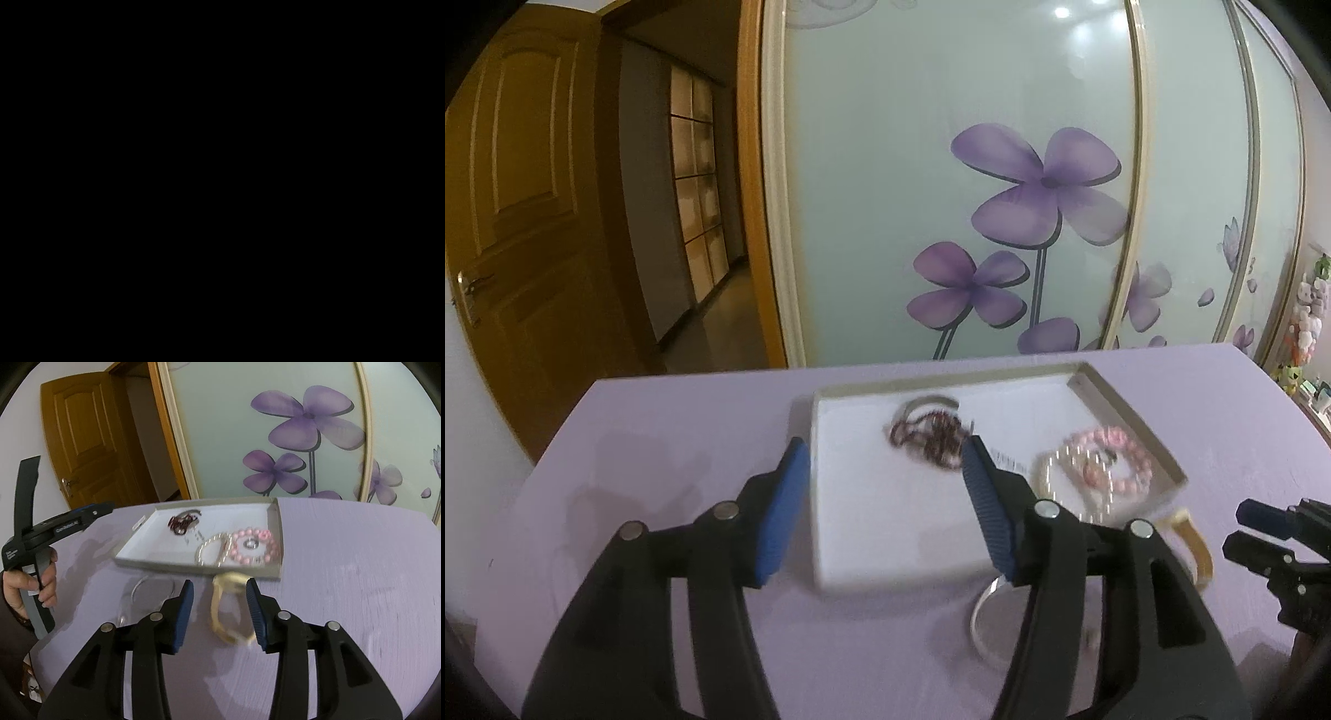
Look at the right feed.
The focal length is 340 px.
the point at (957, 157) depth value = 553 millimeters
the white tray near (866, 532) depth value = 213 millimeters
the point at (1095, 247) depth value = 675 millimeters
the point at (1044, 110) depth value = 495 millimeters
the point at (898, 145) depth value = 532 millimeters
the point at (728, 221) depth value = 2992 millimeters
